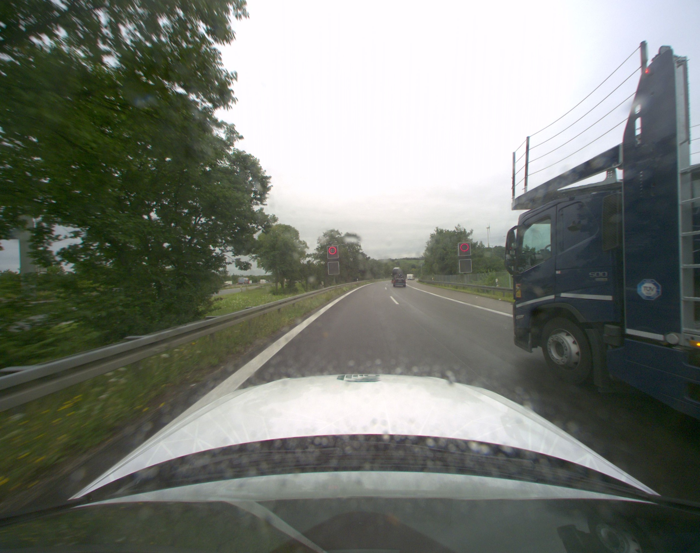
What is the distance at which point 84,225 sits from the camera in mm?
7429

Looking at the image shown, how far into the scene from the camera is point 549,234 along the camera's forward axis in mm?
4029

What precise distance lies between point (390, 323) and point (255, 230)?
6.66m

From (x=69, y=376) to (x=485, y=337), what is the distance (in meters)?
7.29

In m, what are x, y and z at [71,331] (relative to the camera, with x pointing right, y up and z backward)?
(-4.09, -0.80, -3.78)

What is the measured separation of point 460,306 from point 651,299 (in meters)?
11.0

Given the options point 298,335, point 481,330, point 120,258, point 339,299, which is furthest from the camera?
point 339,299

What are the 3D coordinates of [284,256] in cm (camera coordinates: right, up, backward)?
(-923, 234, -3424)

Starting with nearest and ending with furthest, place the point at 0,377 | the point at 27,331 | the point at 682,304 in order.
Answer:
the point at 682,304 → the point at 0,377 → the point at 27,331

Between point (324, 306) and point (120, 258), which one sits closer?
point (120, 258)

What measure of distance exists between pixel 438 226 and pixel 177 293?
205ft

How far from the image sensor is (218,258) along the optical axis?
37.1 ft

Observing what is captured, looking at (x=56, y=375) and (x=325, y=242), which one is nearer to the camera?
(x=56, y=375)

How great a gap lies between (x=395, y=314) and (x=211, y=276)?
7332 millimetres

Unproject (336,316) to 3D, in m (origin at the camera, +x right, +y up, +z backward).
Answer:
(-0.73, -1.60, -10.23)

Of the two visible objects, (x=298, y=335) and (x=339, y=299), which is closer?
(x=298, y=335)

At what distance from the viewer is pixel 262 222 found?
9.99 m

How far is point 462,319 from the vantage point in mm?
9356

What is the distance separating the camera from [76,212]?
21.0ft

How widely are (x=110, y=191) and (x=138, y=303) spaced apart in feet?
11.8

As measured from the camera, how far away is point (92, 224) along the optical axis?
618 centimetres

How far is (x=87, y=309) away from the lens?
13.3ft

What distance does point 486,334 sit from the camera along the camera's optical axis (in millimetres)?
6885
